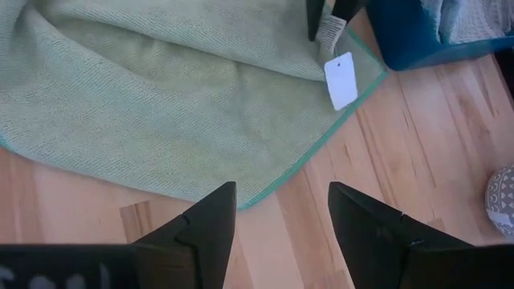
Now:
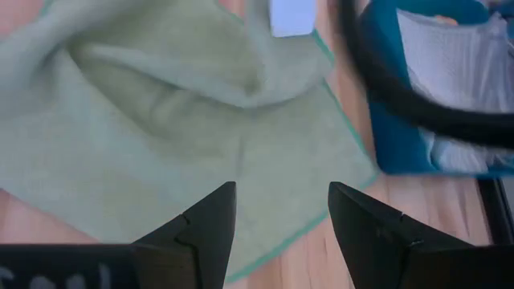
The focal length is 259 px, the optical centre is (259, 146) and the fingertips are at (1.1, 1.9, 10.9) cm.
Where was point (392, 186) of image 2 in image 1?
[405, 83]
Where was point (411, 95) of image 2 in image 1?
out of view
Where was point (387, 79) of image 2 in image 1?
out of view
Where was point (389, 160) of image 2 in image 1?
[396, 55]
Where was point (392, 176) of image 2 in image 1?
[402, 72]
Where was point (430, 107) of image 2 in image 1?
out of view
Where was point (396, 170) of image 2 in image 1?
[405, 64]
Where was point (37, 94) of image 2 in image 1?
[21, 57]
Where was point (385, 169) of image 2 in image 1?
[394, 67]
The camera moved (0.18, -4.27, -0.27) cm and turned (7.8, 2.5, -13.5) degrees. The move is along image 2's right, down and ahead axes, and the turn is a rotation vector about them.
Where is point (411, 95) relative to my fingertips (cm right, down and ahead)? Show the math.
Same point in image 1: out of view, so can't triangulate
Depth ≈ 28.4 cm
Right of the camera ≈ 16.8 cm
Down from the camera ≈ -5.7 cm
From the fingertips = (right, down, depth) - fingertips = (16.8, -5.7, 28.4) - (1.1, 1.9, 10.9) = (15.7, -7.6, 17.5) cm
Is that point where the fingertips would close? no
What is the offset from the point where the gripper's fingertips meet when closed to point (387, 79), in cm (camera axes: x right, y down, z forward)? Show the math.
Same point in image 1: out of view, so can't triangulate
Depth ≈ 31.3 cm
Right of the camera ≈ 15.5 cm
Down from the camera ≈ -8.3 cm
From the fingertips = (right, down, depth) - fingertips = (15.5, -8.3, 31.3) - (1.1, 1.9, 10.9) = (14.4, -10.2, 20.4) cm
Is that point where the fingertips would close? no
